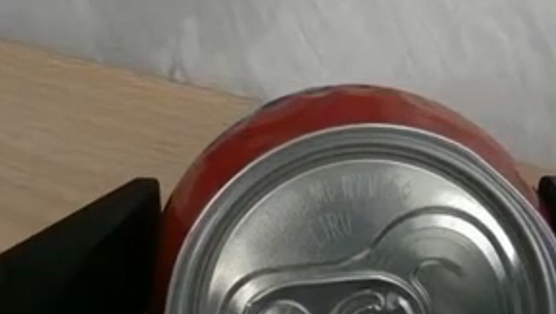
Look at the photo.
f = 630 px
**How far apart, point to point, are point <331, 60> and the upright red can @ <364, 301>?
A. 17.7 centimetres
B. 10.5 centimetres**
A

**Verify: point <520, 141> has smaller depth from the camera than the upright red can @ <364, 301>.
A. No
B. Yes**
A

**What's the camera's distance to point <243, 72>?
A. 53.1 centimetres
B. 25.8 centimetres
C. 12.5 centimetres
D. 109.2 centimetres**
B

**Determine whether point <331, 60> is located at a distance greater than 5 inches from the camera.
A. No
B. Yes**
B

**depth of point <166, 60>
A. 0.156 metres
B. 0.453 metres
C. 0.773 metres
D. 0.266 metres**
D

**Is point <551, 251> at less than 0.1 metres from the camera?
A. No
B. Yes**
B

